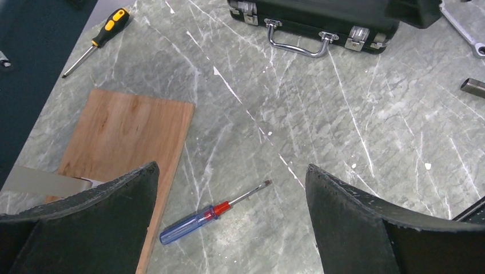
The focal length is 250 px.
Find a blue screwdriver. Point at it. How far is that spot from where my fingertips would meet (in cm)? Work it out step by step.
Where the fingertips would meet: at (231, 167), depth ≈ 14.9 cm
Blue screwdriver: at (197, 220), depth ≈ 38.0 cm
Forward = object depth - fingertip depth = 38.0 - 14.9 = 23.1 cm
Right of the fingertips ≈ -6.2 cm
Down from the fingertips ≈ 10.8 cm
Straight-line distance = sqrt(forward^2 + right^2 + down^2) = sqrt(23.1^2 + (-6.2)^2 + 10.8^2) = 26.2 cm
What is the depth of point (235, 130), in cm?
43.4
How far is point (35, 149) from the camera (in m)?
0.484
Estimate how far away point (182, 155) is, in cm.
43.4
